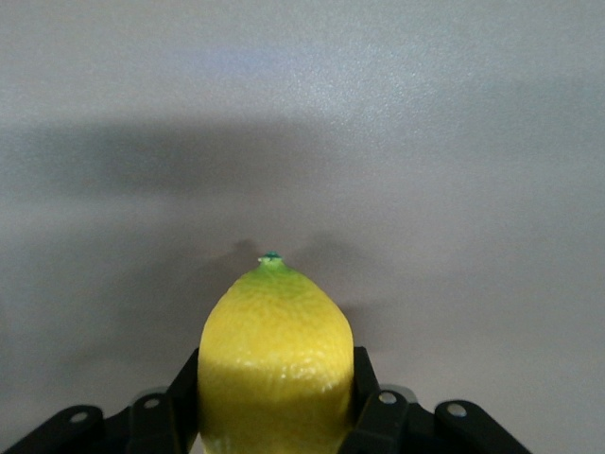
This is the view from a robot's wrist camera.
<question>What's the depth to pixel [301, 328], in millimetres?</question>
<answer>119 millimetres</answer>
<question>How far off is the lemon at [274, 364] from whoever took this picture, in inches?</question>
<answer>4.4 inches</answer>
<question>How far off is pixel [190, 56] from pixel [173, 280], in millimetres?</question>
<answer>96 millimetres</answer>
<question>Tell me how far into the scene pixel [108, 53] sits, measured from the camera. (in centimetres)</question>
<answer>14.1 centimetres</answer>
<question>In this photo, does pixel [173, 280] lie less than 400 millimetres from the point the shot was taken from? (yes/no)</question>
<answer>yes</answer>
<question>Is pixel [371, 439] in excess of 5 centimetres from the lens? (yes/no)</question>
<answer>yes</answer>
